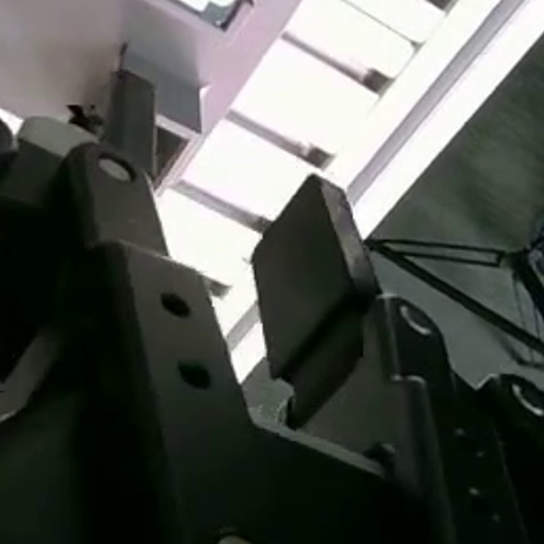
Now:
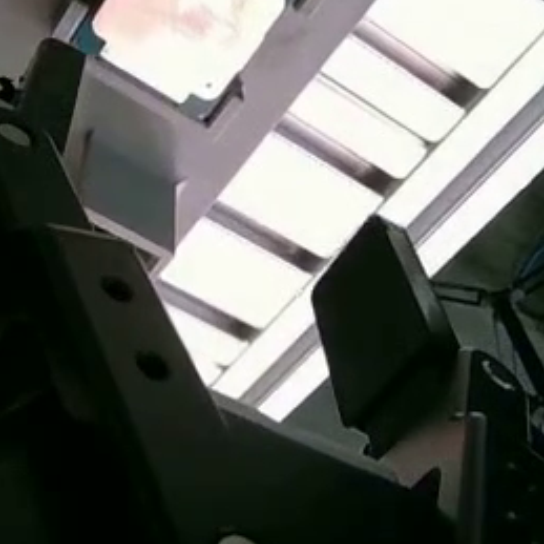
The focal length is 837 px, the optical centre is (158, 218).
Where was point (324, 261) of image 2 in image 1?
[331, 158]
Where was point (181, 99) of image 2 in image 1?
[201, 7]
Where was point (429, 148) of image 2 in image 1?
[416, 48]
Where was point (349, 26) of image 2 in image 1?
out of view
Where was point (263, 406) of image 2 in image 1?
hidden
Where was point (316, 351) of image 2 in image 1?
hidden
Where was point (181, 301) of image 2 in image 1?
[208, 200]
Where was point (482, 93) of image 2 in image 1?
out of view
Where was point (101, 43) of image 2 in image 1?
out of view
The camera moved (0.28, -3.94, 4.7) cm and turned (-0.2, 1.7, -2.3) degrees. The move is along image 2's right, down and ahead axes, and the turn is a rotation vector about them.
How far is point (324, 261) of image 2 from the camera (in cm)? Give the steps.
Same point in image 1: (331, 158)
Lens distortion: small
Without the rotation = (331, 158) rotated by (0.2, -1.7, 2.3) degrees = (308, 162)
Shift in y = 162 - 261 = -99 px
Pixels from centre = 162 - 218 = -56 px
Depth = (focal length * move down - pixels from centre * move ahead) / shift = (837 * (-3.94) - (-56) * 4.7) / (-99) = (-3297.78 - (-263.2)) / (-99) = -3034.58 / (-99) = 30.7 cm
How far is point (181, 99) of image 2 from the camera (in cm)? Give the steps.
Same point in image 1: (201, 7)
Lens distortion: small
Without the rotation = (201, 7) rotated by (0.2, -1.7, 2.3) degrees = (185, 6)
Shift in y = 6 - 99 = -93 px
Pixels from centre = 6 - 218 = -212 px
Depth = (focal length * move down - pixels from centre * move ahead) / shift = (837 * (-3.94) - (-212) * 4.7) / (-93) = (-3297.78 - (-996.4)) / (-93) = -2301.38 / (-93) = 24.7 cm
